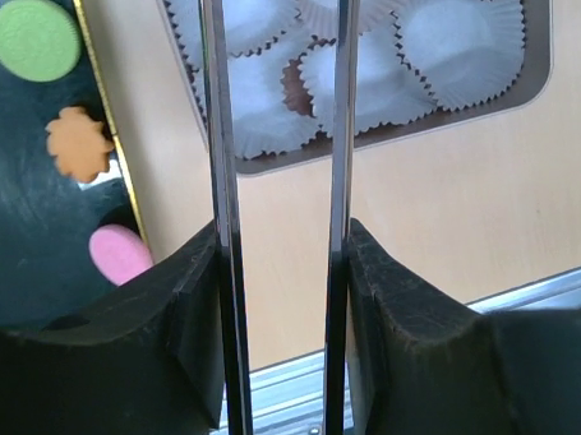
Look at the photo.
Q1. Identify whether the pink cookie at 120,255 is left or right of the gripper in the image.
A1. Left.

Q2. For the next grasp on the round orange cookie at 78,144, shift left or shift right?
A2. Left.

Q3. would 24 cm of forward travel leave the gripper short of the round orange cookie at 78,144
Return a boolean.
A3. False

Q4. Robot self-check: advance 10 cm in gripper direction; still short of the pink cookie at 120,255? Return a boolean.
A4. False

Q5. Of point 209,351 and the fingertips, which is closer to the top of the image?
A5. The fingertips.

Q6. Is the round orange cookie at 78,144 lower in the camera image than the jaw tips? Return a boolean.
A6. False.

